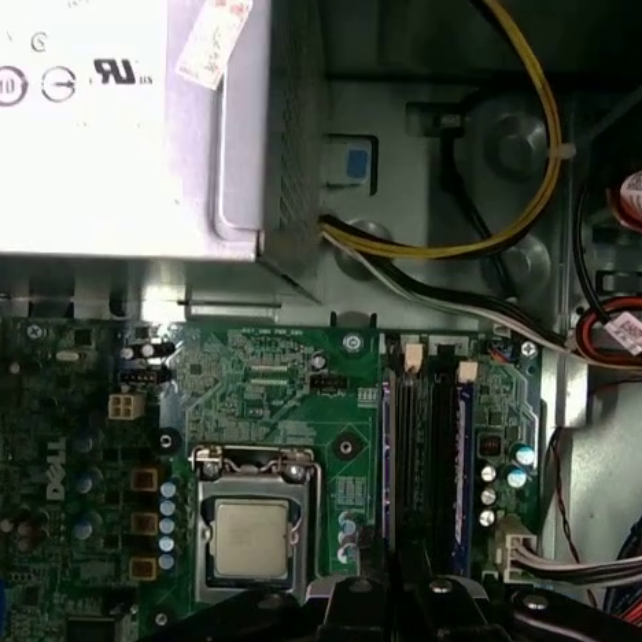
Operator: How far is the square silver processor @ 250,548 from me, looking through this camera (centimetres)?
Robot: Close to 22.0cm.
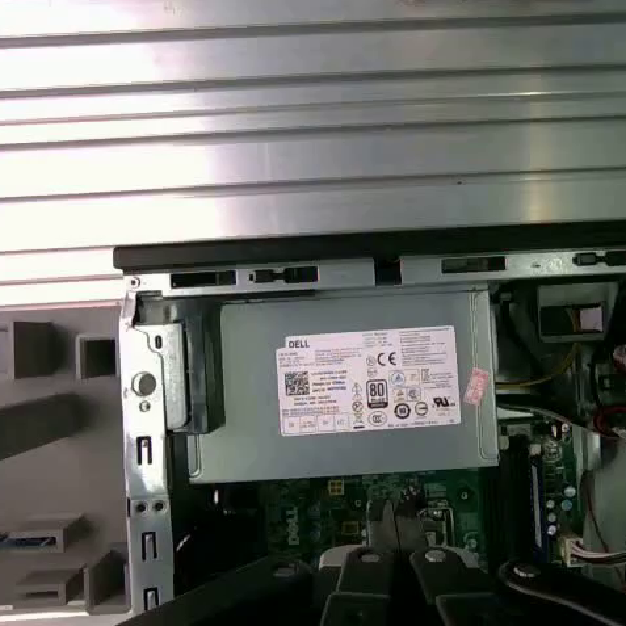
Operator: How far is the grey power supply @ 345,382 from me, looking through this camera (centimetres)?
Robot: Close to 22.3cm.
